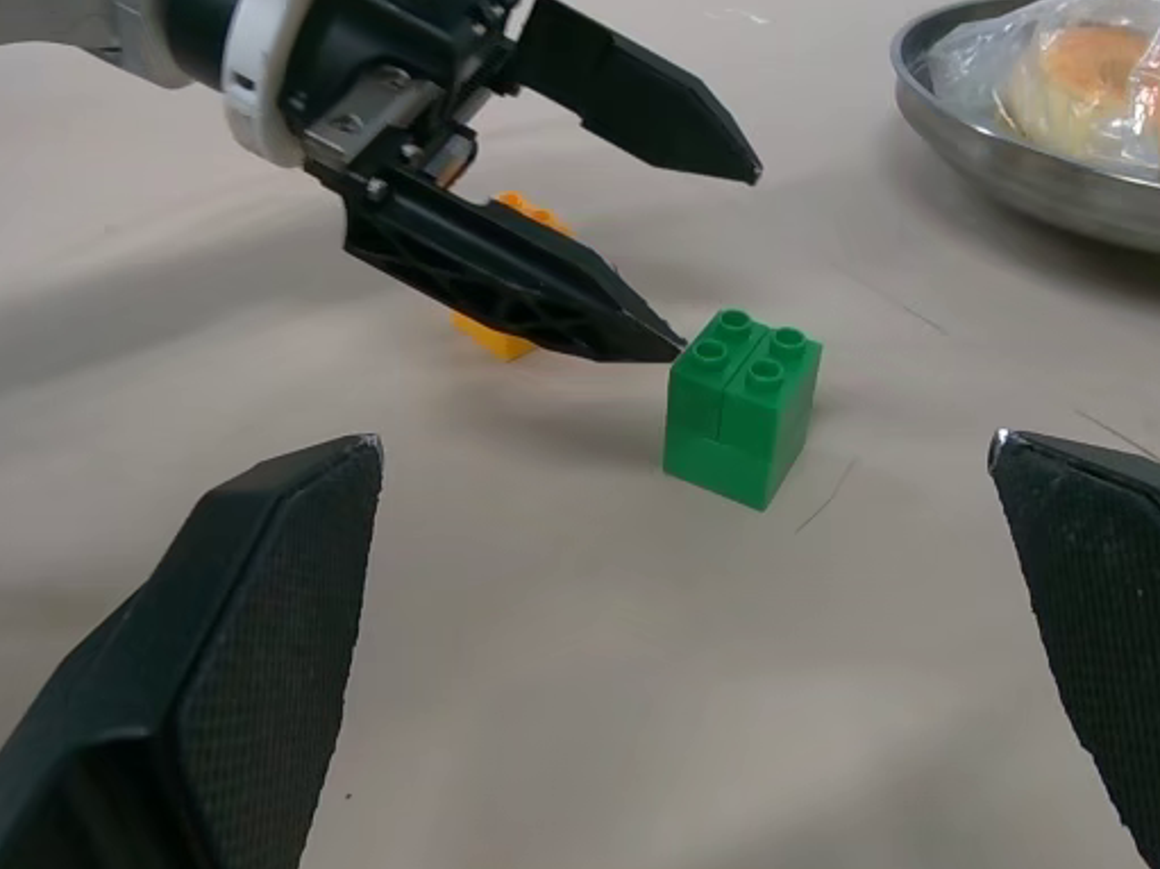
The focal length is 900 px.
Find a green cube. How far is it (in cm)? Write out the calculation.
Location: (741, 384)
Endpoints: (711, 488), (764, 327)
Size in pixels = √((764 - 711)² + (488 - 327)²) = 169 px
Actual size ≈ 4.5 cm
Depth = focal length · actual size / size in pixels = 900 · 4.5 / 169 = 24.0 cm
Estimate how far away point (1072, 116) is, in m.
0.33
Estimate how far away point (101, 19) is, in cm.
20.8
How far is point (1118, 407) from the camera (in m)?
0.26
